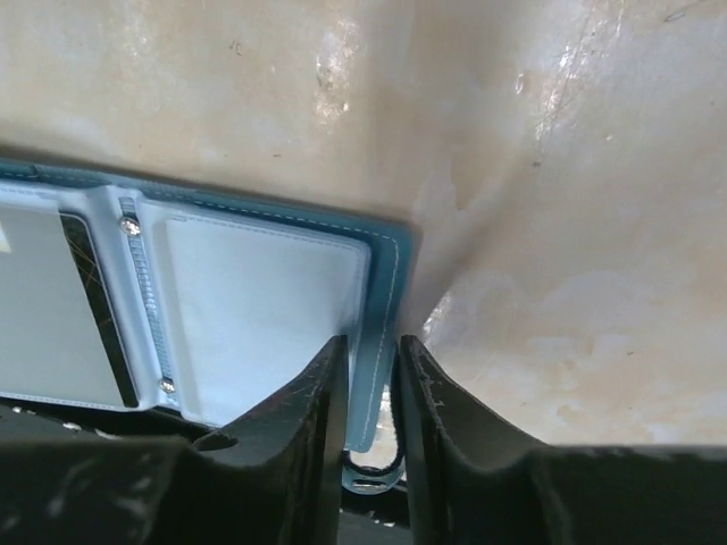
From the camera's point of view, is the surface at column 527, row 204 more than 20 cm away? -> No
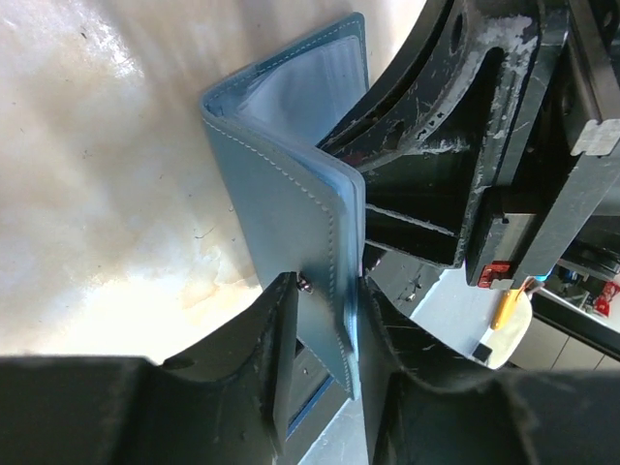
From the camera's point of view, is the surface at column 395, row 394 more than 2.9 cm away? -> Yes
